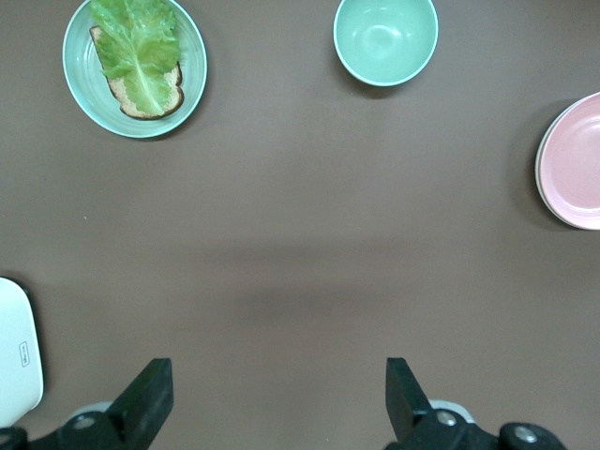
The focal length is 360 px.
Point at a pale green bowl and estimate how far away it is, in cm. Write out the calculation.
Pixel: (384, 37)
Opposite edges: (334, 43), (436, 43)
Span in pixels = 436 - 334 = 102 px
Actual span ~ 13.0 cm
Distance = focal length * actual span / span in pixels = 360 * 13.0 / 102 = 45.9 cm
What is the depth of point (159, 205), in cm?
55.4
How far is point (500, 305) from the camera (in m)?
0.577
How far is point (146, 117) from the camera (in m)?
0.515
